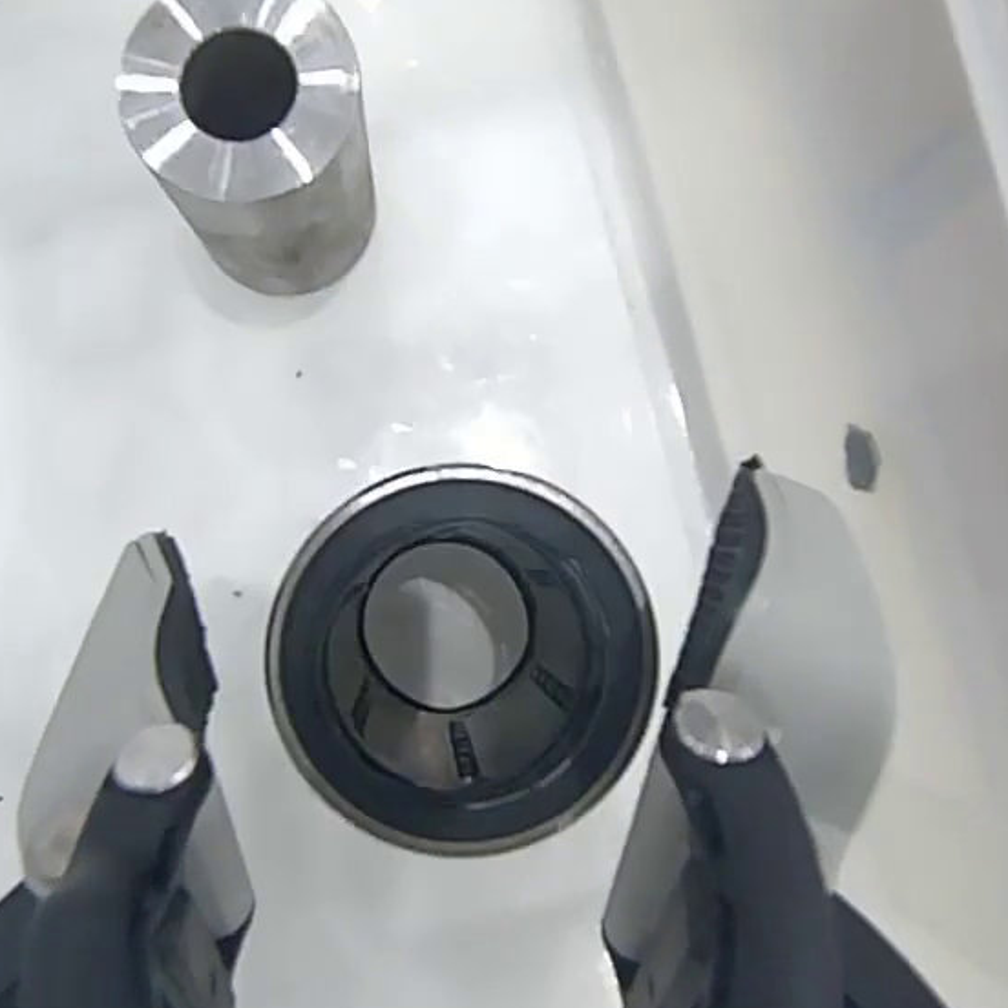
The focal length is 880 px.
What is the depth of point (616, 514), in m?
0.19
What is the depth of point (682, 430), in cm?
18.7
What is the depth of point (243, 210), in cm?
13.7
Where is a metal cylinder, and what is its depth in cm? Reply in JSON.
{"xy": [236, 75], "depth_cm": 13.3}
